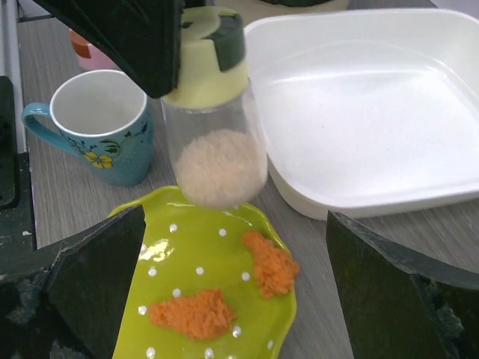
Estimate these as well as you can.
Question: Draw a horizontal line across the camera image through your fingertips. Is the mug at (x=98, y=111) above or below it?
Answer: above

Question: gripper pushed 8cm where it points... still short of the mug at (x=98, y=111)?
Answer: yes

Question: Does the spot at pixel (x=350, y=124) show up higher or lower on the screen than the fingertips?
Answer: higher

